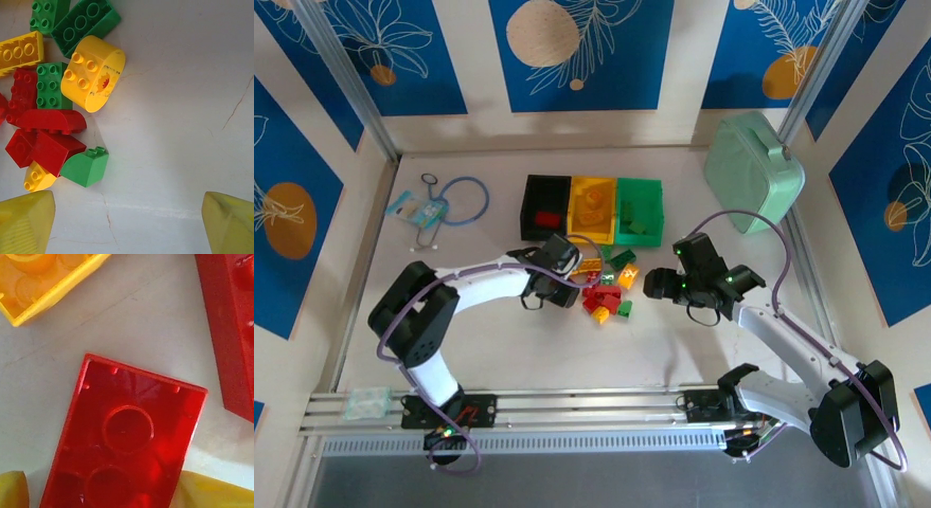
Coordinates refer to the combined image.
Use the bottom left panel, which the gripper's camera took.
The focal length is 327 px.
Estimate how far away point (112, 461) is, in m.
0.08
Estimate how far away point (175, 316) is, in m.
0.10
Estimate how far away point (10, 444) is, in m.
0.10
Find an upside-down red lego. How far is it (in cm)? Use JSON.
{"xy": [121, 442], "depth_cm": 8.1}
